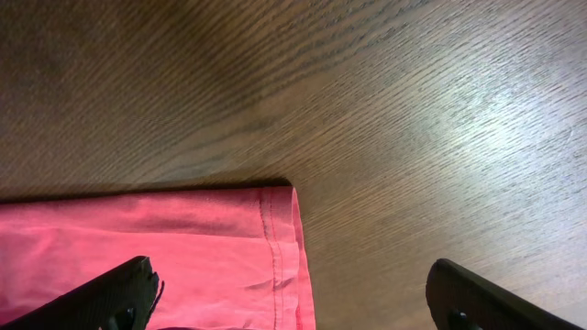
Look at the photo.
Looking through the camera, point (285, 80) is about 0.15 meters away.
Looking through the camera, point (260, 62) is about 0.14 meters away.
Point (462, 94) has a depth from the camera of 0.15 meters.
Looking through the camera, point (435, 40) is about 0.14 meters away.
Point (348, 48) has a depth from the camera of 0.14 meters.
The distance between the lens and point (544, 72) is 0.14 meters.
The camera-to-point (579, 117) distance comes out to 0.16 meters.
